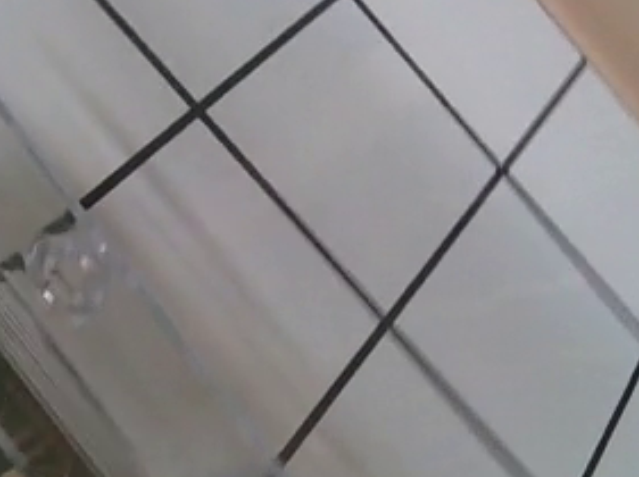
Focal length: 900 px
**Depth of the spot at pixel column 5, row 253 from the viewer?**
Around 15.4 centimetres.

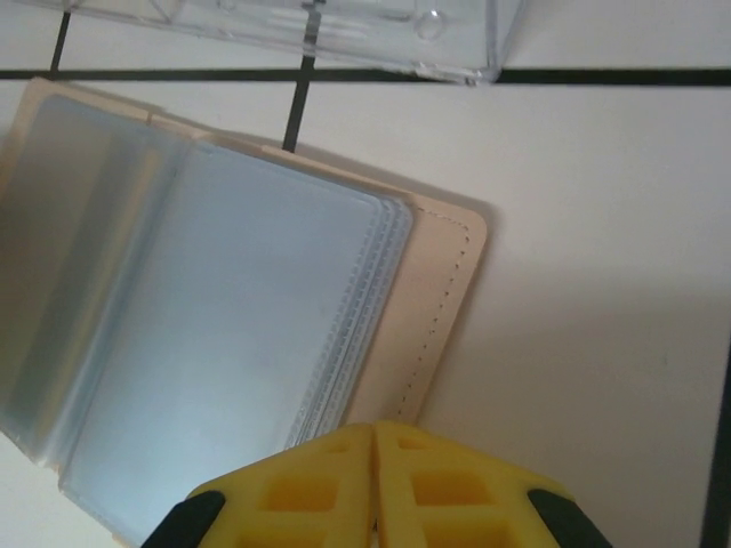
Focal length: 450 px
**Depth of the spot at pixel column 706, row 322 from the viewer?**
Around 8.0 centimetres.

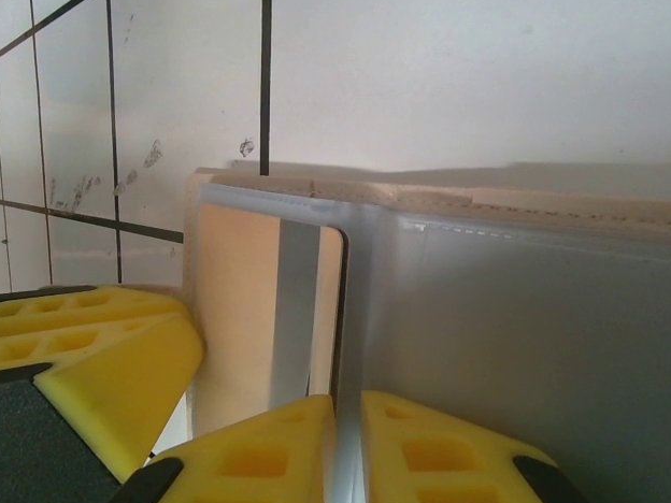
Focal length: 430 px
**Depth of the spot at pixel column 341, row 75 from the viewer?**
Around 9.9 centimetres.

